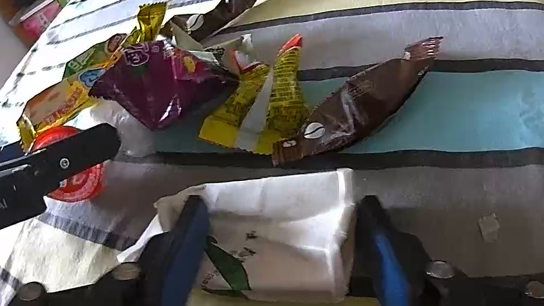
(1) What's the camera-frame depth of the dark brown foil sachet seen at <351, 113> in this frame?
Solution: 13.7 cm.
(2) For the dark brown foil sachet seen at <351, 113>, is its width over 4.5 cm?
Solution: No.
